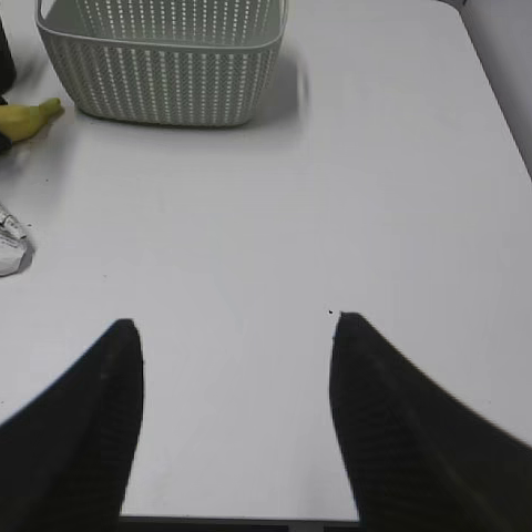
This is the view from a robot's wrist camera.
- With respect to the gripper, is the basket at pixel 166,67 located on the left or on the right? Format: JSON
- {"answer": "left"}
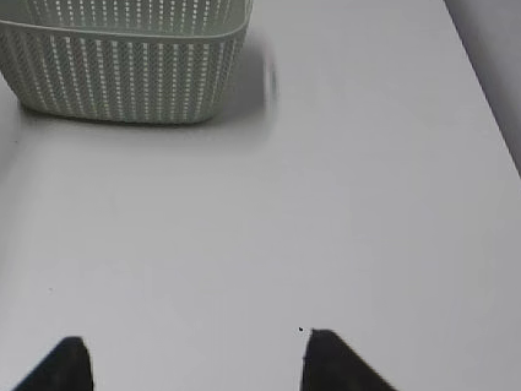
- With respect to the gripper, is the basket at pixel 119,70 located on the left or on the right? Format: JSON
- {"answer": "left"}
